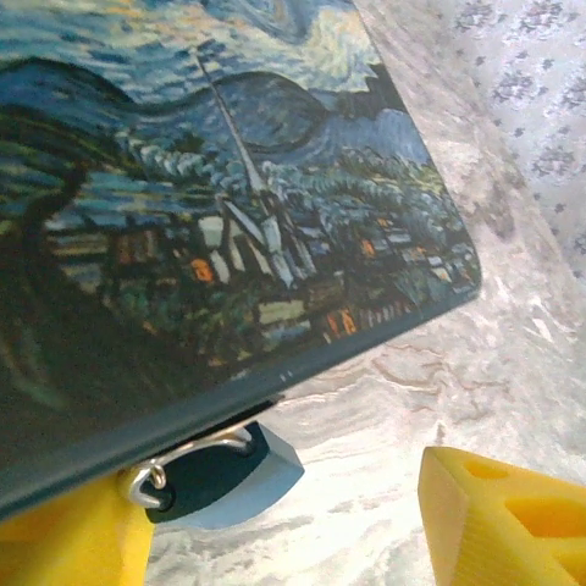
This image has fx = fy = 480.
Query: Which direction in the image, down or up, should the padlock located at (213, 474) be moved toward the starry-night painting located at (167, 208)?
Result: Up.
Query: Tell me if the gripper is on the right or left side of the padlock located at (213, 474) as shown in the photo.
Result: Right.
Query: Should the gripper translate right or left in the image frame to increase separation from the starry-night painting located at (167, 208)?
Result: Right.
